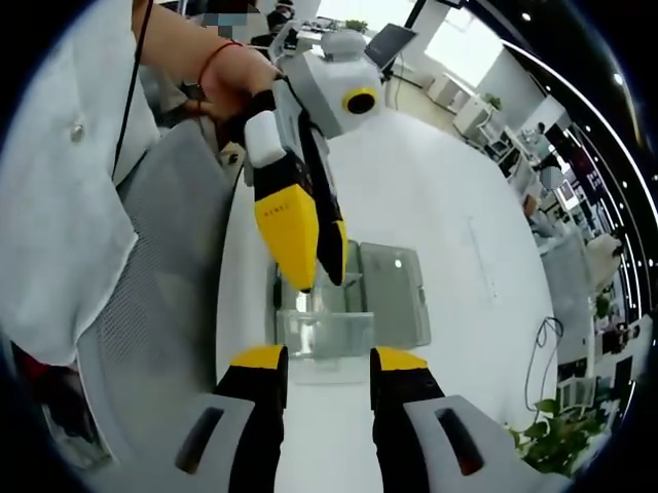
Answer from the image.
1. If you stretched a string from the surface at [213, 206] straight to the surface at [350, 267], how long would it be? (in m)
0.230
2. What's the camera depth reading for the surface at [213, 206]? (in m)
0.298
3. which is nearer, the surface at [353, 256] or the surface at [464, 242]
surface at [353, 256]
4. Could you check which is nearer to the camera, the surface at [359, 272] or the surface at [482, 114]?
surface at [359, 272]
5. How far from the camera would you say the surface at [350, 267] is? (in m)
0.320
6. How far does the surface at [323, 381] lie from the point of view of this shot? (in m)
0.256
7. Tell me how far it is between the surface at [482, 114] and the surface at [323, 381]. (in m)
4.070
